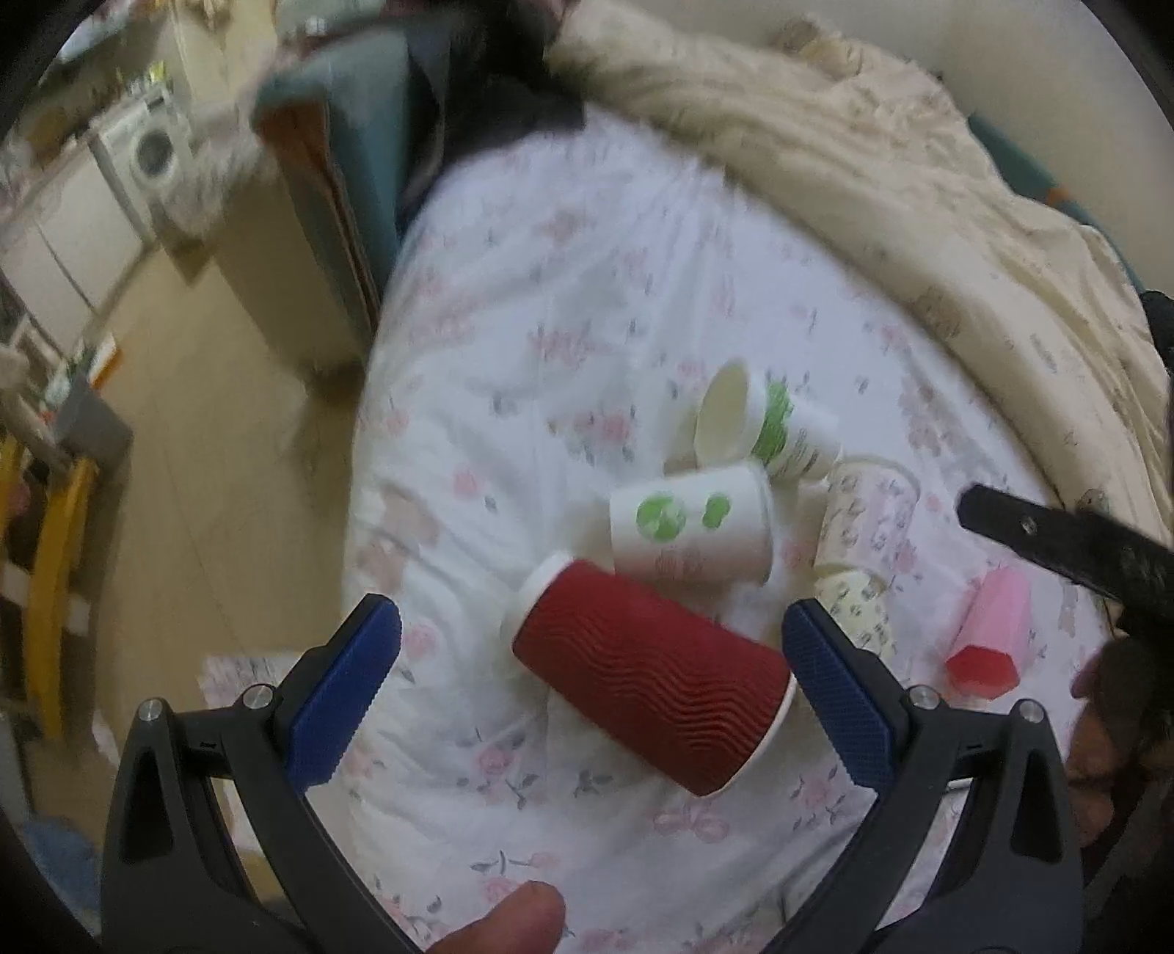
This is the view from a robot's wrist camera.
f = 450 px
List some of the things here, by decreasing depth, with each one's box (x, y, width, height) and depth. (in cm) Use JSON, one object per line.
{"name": "white green paper cup", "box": [694, 360, 148, 121], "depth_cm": 24.7}
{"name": "white patterned paper cup", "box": [814, 456, 106, 133], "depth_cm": 23.2}
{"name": "white green paper cup", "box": [609, 461, 165, 122], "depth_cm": 21.4}
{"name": "white patterned paper cup", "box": [813, 569, 82, 97], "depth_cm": 21.0}
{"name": "red ribbed paper cup", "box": [502, 554, 293, 242], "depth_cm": 16.3}

